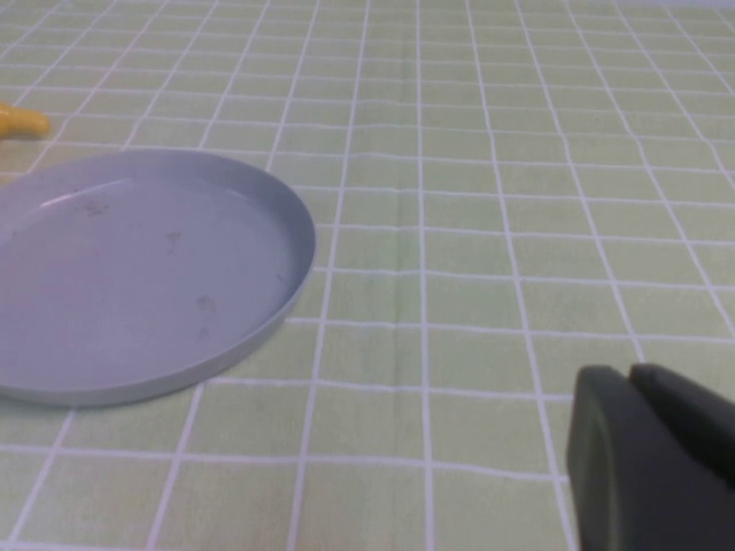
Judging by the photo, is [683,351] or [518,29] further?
[518,29]

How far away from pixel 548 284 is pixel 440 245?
2.48 inches

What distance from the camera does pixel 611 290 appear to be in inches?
14.52

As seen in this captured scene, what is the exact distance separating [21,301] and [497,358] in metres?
0.233

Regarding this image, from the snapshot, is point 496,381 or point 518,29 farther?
point 518,29

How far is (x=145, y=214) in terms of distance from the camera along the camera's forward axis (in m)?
0.402

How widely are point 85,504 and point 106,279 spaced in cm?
13.4

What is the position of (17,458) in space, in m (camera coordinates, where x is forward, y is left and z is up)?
(0.269, 0.131, -0.068)

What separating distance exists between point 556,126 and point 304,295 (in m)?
0.264

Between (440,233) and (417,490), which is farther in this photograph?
(440,233)

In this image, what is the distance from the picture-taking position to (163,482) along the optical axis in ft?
0.868

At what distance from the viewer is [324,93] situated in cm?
54.4

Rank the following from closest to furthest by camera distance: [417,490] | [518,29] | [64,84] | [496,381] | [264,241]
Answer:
[417,490]
[496,381]
[264,241]
[64,84]
[518,29]

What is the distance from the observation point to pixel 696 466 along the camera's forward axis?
8.3cm

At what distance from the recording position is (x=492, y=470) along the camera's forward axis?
0.278m

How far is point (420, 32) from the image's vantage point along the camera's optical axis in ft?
2.113

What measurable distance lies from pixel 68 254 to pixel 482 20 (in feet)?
1.553

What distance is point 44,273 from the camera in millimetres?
358

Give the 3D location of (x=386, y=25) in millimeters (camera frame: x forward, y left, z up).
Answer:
(656, -27, 243)

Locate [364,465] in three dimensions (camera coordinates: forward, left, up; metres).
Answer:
(0.276, -0.003, -0.073)

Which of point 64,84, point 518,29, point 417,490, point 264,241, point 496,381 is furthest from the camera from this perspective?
point 518,29

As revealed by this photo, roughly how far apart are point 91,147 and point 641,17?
0.547 metres

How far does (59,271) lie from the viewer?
360 mm
